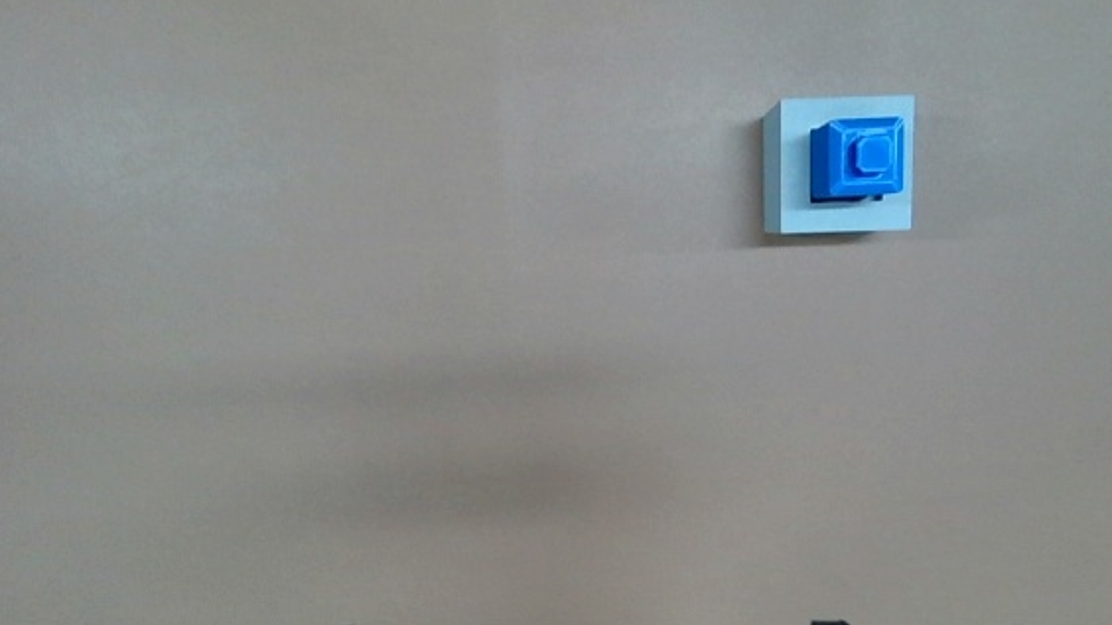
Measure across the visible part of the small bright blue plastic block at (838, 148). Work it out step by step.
True size ~ 9.0 cm
Edge pixels: (838, 97), (838, 231)
Size in the image = 231 - 97 = 134 px
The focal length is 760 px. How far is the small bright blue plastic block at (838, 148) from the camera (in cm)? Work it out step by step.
Distance from the camera = focal length * true size / size in the image = 760 * 9.0 / 134 = 51.0 cm
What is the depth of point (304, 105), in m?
0.591
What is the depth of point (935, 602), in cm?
65.4
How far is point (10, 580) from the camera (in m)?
0.654
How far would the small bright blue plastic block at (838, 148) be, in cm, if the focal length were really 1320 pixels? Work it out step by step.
Distance from the camera = focal length * true size / size in the image = 1320 * 9.0 / 134 = 88.7 cm
